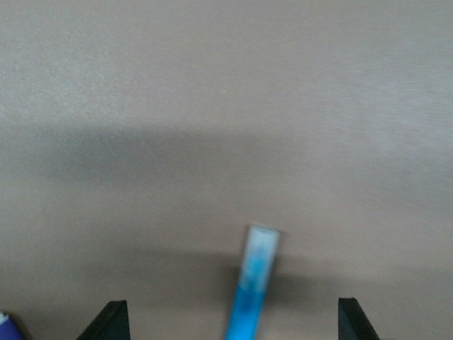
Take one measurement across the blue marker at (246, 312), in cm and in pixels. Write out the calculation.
True span ≈ 1.7 cm
Opposite edges: (231, 309), (260, 316)
Span in pixels = √((260 - 231)² + (316 - 309)²) = 30 px
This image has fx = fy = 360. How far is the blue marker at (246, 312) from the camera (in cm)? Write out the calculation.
Depth = focal length × true span / span in pixels = 360 × 1.7 / 30 = 20.4 cm
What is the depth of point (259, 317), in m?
0.213
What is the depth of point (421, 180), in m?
0.199
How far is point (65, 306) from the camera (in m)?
0.219
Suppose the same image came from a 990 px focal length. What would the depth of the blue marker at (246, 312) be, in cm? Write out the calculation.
Depth = focal length × true span / span in pixels = 990 × 1.7 / 30 = 56.1 cm
